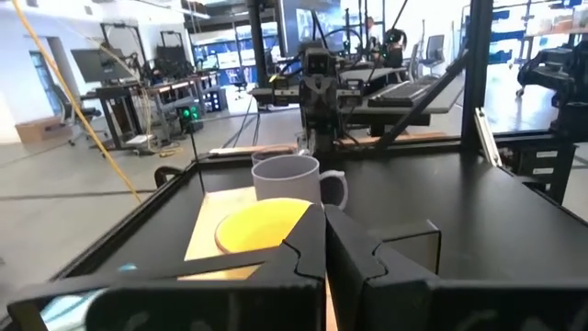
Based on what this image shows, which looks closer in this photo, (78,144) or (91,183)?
(91,183)

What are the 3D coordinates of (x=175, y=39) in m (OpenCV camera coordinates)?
(-2.001, -2.117, 4.870)

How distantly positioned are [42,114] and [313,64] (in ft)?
20.837

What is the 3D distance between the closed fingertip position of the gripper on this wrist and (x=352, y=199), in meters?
0.468

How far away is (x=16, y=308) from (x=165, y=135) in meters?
4.705

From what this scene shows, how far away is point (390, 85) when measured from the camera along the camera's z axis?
4.725 ft

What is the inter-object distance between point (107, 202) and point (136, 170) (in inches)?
33.51

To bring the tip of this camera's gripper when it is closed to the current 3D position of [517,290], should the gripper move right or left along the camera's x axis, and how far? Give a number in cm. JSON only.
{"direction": "right", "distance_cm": 1.6}

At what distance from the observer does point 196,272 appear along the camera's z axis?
0.450 ft

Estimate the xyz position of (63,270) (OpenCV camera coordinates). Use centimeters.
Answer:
(-34.5, 15.2, 43.6)

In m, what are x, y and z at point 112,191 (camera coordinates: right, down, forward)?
(-1.916, 0.242, 3.077)

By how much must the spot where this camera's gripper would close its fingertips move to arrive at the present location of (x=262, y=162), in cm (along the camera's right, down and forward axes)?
(-5.7, -2.8, 30.2)

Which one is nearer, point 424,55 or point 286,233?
point 286,233

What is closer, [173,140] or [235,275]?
[235,275]

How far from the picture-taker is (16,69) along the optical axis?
480.1 centimetres

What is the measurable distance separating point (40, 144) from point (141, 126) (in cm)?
215.9

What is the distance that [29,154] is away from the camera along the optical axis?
4.675 m

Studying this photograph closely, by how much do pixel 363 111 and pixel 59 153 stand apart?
5659 mm

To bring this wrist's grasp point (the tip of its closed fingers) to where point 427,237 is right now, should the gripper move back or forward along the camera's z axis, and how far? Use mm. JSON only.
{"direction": "forward", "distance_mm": 39}

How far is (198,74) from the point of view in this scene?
16.192ft

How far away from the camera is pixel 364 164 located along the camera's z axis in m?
0.725

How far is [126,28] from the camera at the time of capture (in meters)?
4.243

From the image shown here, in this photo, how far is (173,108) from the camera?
467.7 cm

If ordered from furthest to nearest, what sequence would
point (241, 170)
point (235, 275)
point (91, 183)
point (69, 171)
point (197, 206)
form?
point (69, 171), point (91, 183), point (241, 170), point (197, 206), point (235, 275)

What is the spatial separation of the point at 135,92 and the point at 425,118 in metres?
4.337

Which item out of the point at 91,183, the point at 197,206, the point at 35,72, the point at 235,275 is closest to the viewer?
the point at 235,275

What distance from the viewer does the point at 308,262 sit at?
6.4 cm
